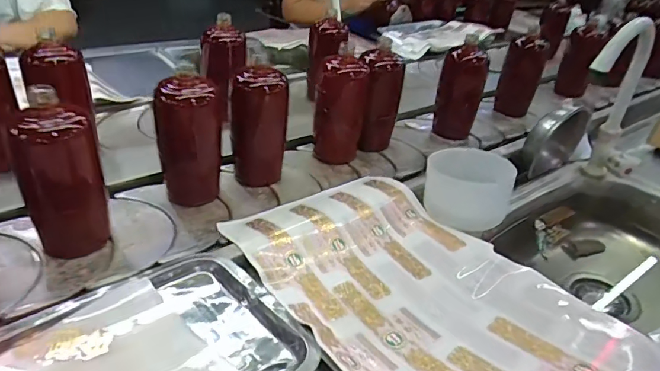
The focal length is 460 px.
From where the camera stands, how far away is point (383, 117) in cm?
81.6

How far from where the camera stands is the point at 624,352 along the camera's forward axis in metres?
0.47

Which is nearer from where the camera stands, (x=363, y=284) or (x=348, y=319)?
(x=348, y=319)

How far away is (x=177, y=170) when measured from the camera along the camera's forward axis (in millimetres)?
623

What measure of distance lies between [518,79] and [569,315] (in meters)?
0.73

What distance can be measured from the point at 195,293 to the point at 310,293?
0.13 metres

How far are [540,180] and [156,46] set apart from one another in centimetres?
105.9

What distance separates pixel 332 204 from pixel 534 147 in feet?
1.54

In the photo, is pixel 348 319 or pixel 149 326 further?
pixel 348 319

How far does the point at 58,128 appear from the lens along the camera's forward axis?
1.580ft

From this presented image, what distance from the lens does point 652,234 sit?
0.91 m

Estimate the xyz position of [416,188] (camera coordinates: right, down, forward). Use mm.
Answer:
(138, 5, 745)

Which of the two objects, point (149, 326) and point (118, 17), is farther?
point (118, 17)

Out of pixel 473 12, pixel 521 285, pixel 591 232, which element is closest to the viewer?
pixel 521 285

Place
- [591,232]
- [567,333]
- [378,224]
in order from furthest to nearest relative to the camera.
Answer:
[591,232] > [378,224] > [567,333]

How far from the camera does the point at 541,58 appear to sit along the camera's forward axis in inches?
40.51

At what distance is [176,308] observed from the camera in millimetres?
442

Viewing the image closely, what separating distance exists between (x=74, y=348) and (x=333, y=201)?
0.36m

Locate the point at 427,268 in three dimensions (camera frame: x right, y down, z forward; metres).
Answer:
(0.124, 0.105, 0.593)

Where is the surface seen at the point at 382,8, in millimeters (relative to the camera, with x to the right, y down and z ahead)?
(193, -653, 1709)

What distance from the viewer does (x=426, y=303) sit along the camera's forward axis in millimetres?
538

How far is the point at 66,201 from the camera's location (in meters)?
0.51

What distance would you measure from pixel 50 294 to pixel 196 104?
269 mm
